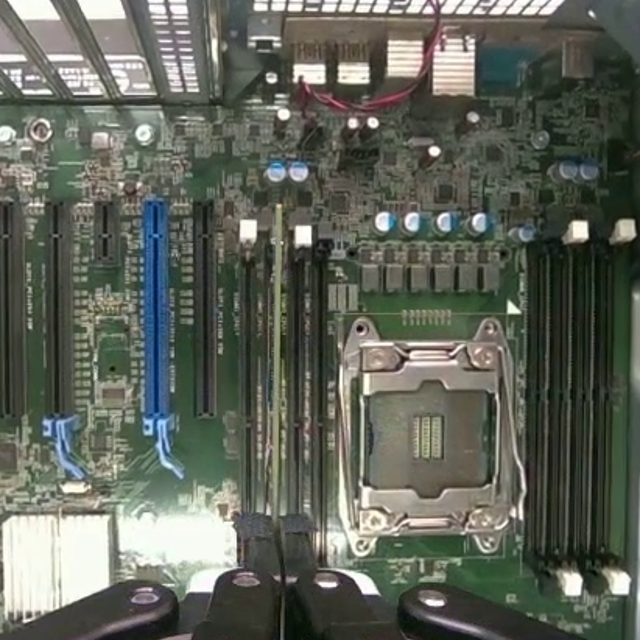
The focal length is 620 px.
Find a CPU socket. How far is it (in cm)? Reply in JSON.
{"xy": [430, 463], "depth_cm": 26.6}
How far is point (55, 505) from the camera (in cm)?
26.5
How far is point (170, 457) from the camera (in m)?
0.262
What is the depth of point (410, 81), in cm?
24.1
